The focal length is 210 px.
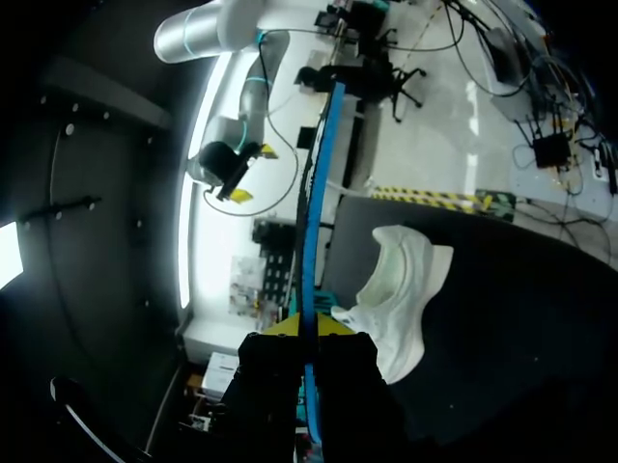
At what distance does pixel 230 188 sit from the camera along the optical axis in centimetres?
37.6

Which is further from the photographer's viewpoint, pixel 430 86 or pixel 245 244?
pixel 245 244

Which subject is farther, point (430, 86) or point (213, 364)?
point (213, 364)

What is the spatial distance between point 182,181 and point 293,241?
1.822m

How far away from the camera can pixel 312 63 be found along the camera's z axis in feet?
8.498

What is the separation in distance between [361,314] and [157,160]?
11.780 ft

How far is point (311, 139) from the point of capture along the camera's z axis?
2631 mm

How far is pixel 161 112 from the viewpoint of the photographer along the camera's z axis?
1.851m

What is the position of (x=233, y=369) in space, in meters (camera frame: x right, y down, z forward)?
(-1.241, 2.157, 2.626)

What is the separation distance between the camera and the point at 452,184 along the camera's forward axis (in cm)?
106.2

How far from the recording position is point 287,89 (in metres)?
2.699

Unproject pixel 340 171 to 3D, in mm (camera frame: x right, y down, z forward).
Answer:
(498, -1072, 3185)

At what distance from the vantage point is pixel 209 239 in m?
3.169

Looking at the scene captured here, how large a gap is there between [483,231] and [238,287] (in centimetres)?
362.6

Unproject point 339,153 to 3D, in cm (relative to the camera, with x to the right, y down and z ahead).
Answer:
(48.2, -135.6, 311.5)

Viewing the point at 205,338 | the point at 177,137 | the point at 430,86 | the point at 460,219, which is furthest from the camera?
the point at 205,338

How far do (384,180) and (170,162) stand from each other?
322.5 cm

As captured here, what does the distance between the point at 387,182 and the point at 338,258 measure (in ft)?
5.019

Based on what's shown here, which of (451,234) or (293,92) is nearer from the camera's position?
(451,234)

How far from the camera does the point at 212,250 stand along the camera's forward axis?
10.536ft

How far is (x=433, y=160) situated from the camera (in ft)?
4.148

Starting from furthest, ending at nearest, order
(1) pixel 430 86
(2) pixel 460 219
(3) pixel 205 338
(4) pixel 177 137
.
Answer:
(3) pixel 205 338
(4) pixel 177 137
(1) pixel 430 86
(2) pixel 460 219

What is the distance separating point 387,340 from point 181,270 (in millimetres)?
3290
